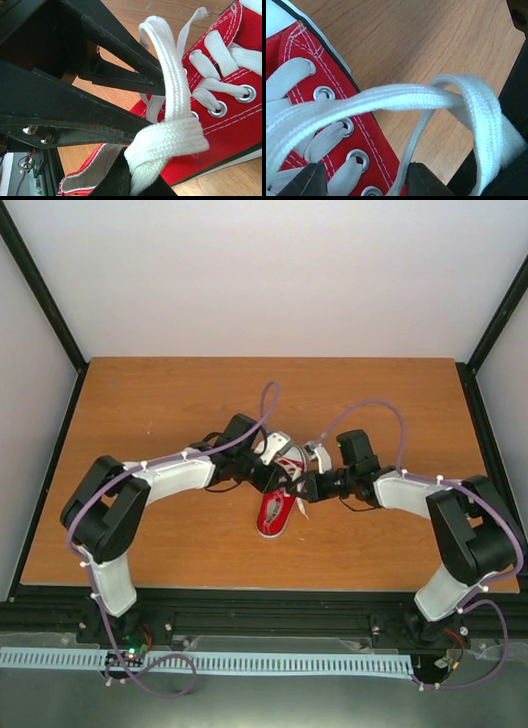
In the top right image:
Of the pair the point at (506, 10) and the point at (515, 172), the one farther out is the point at (506, 10).
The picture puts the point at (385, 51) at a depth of 191 mm.
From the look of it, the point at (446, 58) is 216 mm from the camera.
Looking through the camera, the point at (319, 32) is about 138 mm away.
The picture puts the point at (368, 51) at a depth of 185 mm.
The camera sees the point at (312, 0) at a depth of 173 mm.
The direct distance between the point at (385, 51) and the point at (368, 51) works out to 13 mm.
